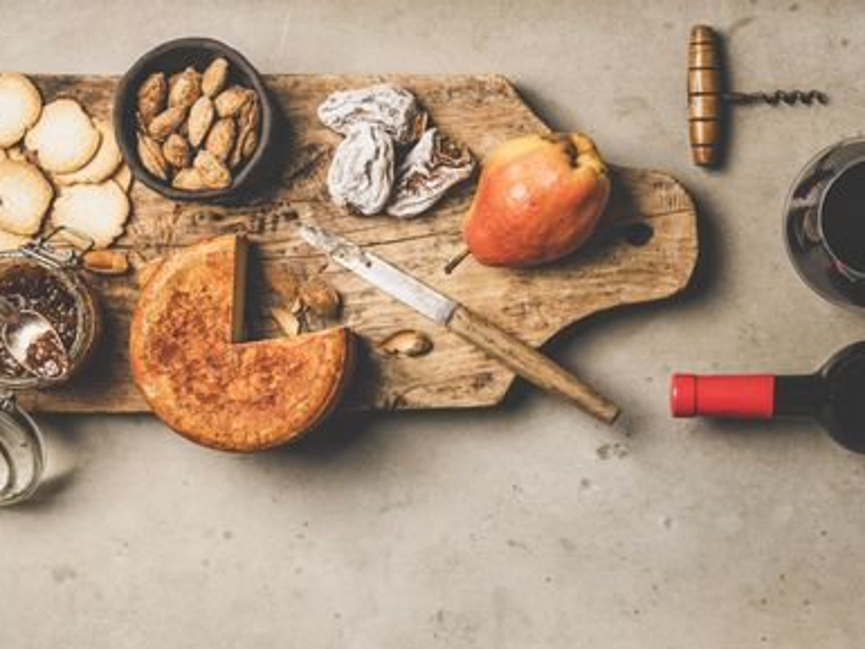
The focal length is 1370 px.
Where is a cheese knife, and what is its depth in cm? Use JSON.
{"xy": [461, 322], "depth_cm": 72.8}
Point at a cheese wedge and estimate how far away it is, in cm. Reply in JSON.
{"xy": [225, 364], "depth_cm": 71.1}
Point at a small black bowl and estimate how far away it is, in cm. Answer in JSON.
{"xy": [198, 61], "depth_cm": 72.5}
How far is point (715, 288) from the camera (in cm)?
76.9
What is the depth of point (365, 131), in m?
0.72
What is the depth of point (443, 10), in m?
0.78
